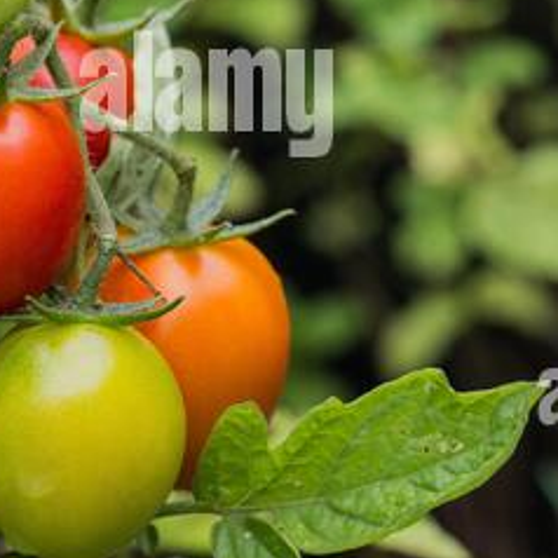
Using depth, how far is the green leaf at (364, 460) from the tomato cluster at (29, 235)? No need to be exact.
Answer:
78 mm
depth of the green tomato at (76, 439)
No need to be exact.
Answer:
535 mm
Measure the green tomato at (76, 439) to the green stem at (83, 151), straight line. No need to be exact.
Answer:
57 mm
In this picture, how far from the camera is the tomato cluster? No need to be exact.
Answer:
545 mm
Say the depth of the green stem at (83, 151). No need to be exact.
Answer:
551 mm
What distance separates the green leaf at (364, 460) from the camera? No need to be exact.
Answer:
551 mm
